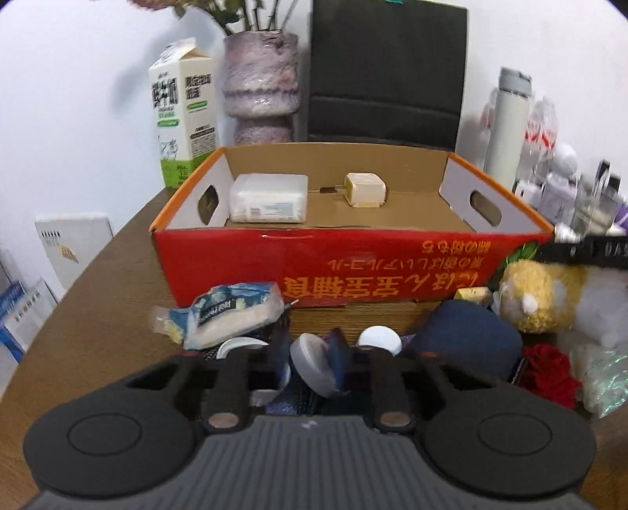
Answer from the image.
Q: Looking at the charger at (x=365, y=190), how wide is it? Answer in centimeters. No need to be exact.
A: Close to 5 centimeters.
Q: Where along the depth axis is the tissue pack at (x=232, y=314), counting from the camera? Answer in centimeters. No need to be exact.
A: 16 centimeters or so.
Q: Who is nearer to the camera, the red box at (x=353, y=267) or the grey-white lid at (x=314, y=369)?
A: The grey-white lid is closest.
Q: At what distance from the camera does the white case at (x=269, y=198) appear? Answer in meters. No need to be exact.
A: Approximately 0.30 meters.
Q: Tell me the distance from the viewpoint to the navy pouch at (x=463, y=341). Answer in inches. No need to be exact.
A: About 6 inches.
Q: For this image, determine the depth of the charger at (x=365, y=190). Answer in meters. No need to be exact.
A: 0.34 meters from the camera.
